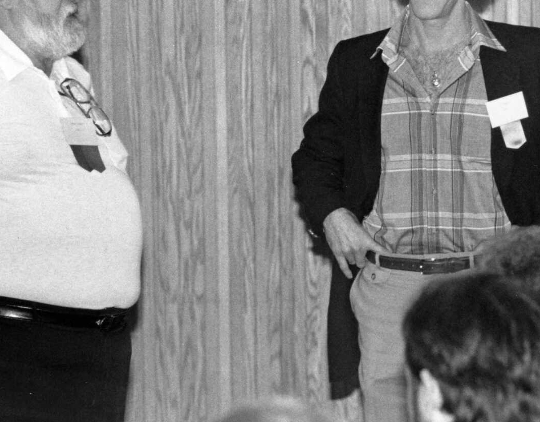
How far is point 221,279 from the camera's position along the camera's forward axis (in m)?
7.53

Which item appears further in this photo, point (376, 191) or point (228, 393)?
point (228, 393)

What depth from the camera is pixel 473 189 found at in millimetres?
5967

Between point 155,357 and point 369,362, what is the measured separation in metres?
1.68

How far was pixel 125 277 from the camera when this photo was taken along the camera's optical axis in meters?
5.47

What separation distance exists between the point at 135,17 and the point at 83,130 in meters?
2.11

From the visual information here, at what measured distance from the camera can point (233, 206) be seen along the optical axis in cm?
746

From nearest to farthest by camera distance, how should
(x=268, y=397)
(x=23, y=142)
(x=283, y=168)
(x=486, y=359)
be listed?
(x=268, y=397)
(x=486, y=359)
(x=23, y=142)
(x=283, y=168)

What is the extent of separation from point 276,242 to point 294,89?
567 millimetres

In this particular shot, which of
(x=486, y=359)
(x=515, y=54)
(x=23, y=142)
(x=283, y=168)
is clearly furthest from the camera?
(x=283, y=168)

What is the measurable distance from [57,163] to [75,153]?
12 cm

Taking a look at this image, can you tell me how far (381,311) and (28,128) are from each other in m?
1.39

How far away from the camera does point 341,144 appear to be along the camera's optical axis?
643 cm

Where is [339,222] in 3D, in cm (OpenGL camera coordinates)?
(21, -4, -605)

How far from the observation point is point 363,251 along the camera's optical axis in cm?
597

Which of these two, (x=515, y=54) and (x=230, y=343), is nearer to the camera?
(x=515, y=54)

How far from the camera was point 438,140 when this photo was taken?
5988 millimetres

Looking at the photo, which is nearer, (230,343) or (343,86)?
(343,86)

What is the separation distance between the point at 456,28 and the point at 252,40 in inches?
53.7

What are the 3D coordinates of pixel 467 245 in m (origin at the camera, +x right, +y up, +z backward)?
(0.58, -0.10, -5.94)

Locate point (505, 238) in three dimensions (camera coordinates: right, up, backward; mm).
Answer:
(467, -55, -4011)

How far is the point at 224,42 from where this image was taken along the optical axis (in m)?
7.38

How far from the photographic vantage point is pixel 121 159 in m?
5.86
